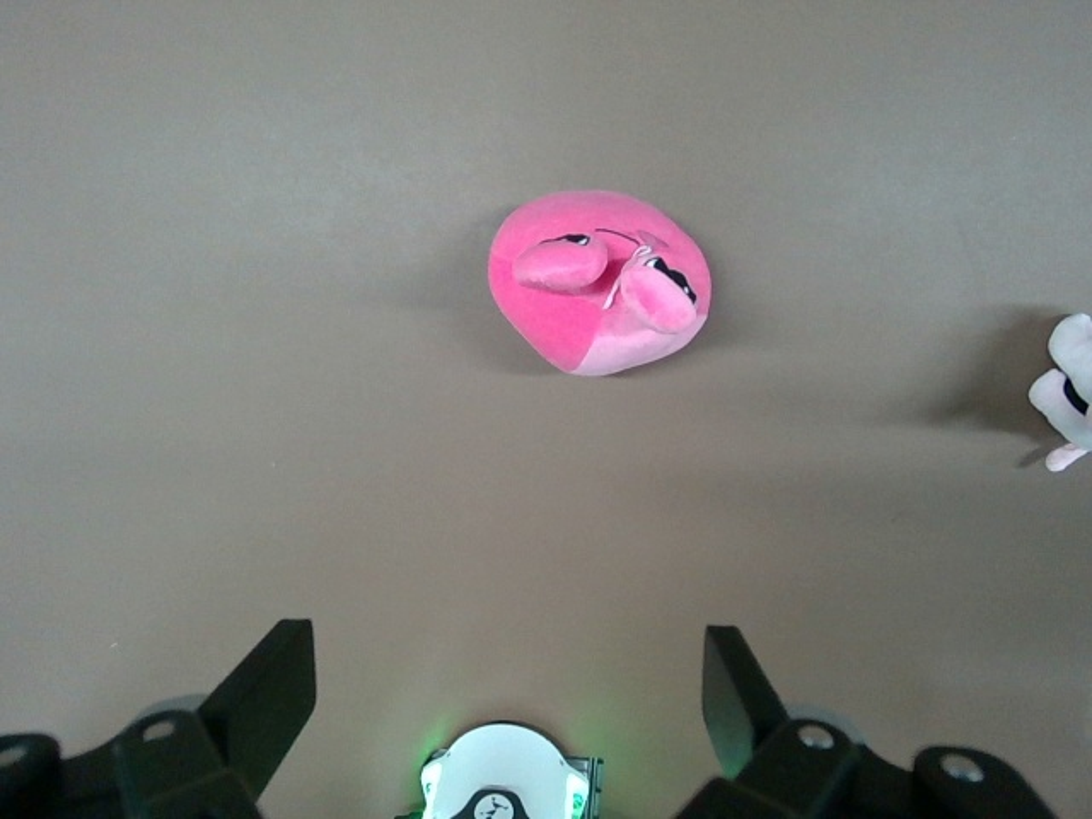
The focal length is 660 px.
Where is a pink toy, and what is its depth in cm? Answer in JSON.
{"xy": [598, 277], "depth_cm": 42.0}
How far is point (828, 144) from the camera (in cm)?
56.1
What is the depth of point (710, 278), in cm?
53.7
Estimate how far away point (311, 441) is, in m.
0.641
